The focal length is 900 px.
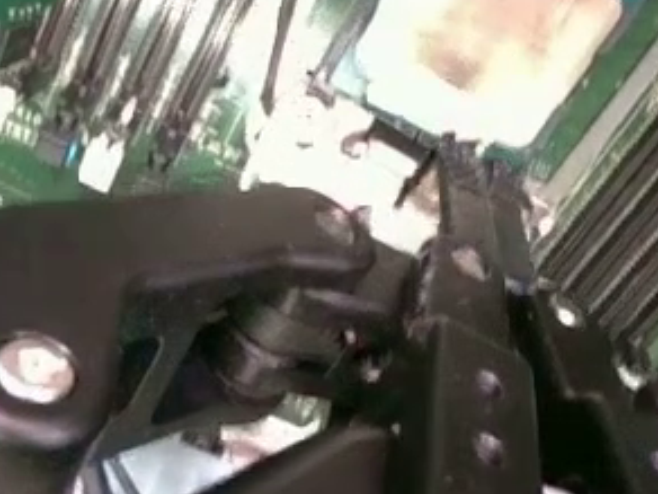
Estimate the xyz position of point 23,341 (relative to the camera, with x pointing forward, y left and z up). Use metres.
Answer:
(0.073, 0.024, -0.008)

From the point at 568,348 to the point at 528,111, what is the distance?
0.08 metres

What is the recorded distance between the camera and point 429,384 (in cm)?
8.7

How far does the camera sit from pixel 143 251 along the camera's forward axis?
92 millimetres

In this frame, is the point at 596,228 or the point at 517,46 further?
the point at 596,228

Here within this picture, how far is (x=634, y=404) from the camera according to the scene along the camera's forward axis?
103 millimetres

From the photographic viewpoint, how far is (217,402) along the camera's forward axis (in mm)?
106

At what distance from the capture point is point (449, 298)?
0.371ft

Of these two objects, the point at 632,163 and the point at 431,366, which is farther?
the point at 632,163

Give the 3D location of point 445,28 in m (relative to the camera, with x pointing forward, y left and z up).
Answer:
(0.177, -0.023, 0.043)

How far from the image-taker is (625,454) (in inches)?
3.59

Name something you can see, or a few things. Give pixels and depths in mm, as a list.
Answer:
- cpu (505, 14): 175 mm

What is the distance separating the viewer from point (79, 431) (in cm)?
7.0

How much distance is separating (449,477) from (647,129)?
0.14 m

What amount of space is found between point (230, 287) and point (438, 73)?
97mm

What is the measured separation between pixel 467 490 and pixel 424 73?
0.400ft

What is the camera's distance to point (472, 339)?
0.10 m

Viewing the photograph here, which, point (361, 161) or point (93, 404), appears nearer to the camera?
point (93, 404)
